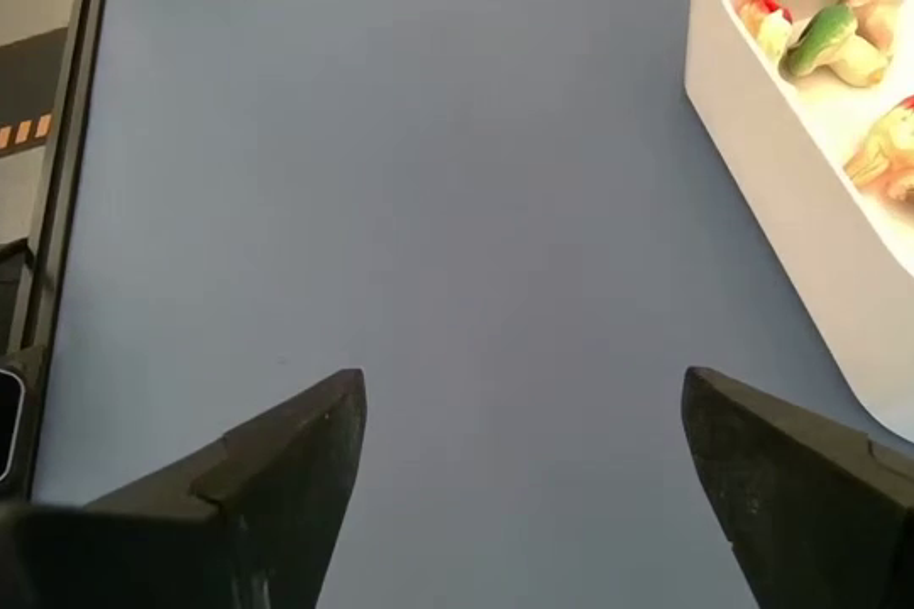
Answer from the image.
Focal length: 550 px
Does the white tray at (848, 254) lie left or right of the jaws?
To bring the tool in line with the white tray at (848, 254), nudge it right.
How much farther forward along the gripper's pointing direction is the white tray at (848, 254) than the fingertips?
Along the gripper's pointing direction, the white tray at (848, 254) lies ahead of the fingertips by 4.8 centimeters.
